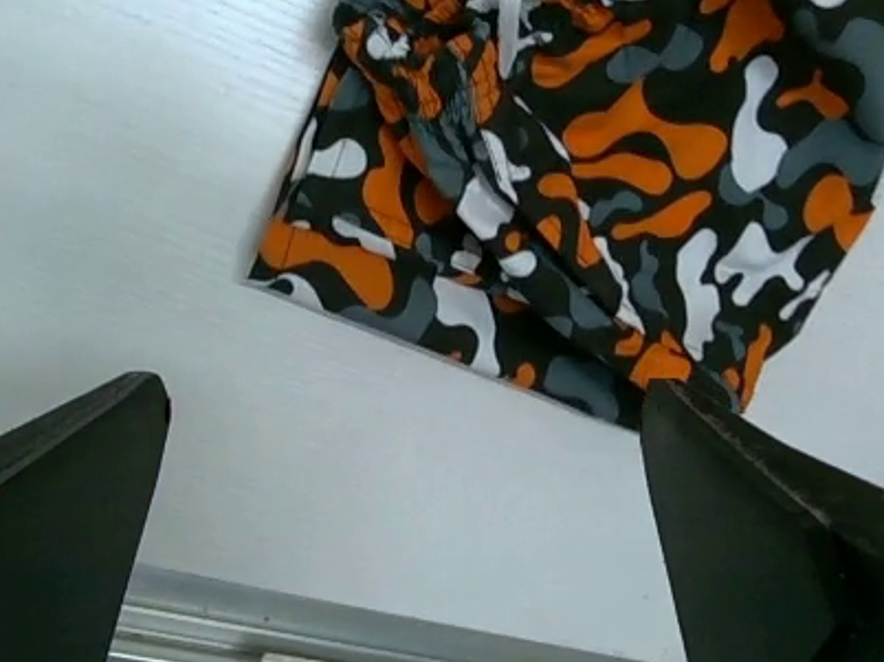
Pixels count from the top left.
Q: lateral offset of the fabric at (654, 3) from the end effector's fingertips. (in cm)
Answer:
8.7 cm right.
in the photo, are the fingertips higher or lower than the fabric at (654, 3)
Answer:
Lower.
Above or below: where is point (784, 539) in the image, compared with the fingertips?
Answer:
Below.
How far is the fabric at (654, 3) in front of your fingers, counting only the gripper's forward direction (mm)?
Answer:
210 mm.
